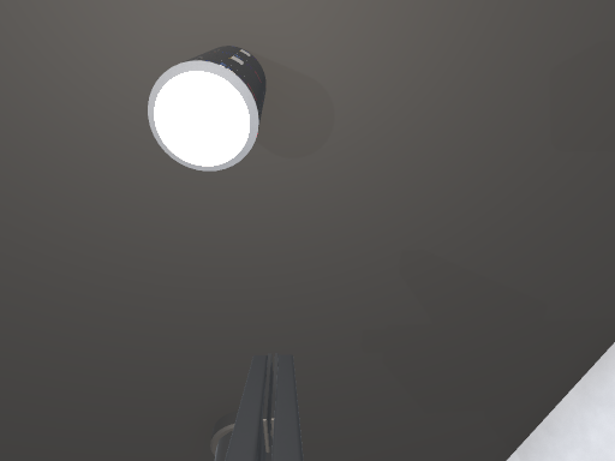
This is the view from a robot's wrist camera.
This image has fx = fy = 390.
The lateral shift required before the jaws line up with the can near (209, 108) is 3 cm left.
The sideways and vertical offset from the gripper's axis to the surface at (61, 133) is 18 cm left and 2 cm up.
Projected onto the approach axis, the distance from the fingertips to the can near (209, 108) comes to 10 cm.
